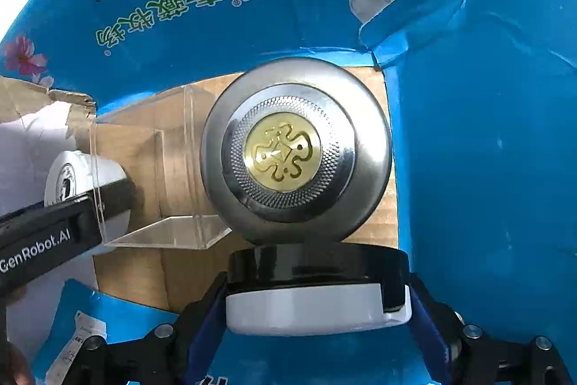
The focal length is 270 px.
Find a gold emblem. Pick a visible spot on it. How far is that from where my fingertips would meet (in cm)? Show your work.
Where the fingertips would meet: at (321, 280), depth ~ 12.9 cm
Gold emblem: at (281, 146), depth ~ 8.1 cm
Forward = object depth - fingertip depth = 8.1 - 12.9 = -4.8 cm
Right of the fingertips ~ -1.3 cm
Down from the fingertips ~ -5.5 cm
Distance = sqrt(forward**2 + right**2 + down**2) = sqrt((-4.8)**2 + (-1.3)**2 + (-5.5)**2) = 7.4 cm
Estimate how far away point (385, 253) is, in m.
0.087
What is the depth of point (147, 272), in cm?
16.2
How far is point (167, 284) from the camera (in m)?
0.161
